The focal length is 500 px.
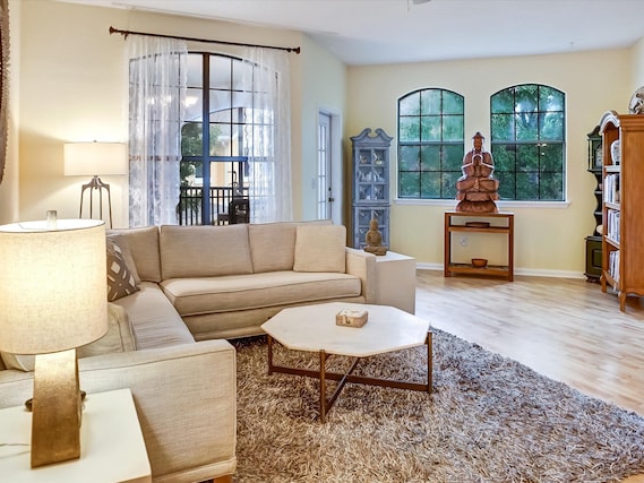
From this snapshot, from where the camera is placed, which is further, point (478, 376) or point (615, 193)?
point (615, 193)

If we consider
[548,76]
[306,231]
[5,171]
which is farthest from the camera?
[548,76]

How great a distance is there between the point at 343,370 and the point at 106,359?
5.68 feet

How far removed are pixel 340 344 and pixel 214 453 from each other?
94 cm

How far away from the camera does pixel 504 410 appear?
2.55 meters

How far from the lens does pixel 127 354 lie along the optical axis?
164 cm

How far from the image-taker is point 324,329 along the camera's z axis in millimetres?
2728

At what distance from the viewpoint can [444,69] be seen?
6681 millimetres

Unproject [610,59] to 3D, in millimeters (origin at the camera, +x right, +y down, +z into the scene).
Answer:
(3421, -2162, 6060)

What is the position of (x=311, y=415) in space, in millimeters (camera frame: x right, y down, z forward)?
(-51, 859, 2480)

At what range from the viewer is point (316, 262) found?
4.04 metres

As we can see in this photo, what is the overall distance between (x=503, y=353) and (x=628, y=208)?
7.68ft

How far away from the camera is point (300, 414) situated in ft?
8.18

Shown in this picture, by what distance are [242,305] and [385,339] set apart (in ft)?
4.11

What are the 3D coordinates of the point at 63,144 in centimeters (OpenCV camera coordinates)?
(-230, -87, 443)

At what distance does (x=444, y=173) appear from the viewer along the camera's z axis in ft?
22.4

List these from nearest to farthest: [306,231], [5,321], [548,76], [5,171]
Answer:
1. [5,321]
2. [5,171]
3. [306,231]
4. [548,76]

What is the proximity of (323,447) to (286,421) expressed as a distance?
29 cm

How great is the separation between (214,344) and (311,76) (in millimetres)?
4540

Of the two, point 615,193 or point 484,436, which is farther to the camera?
point 615,193

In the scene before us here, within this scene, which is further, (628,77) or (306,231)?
(628,77)

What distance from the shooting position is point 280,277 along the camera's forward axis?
12.4 feet

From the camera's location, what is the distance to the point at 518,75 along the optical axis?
642 centimetres
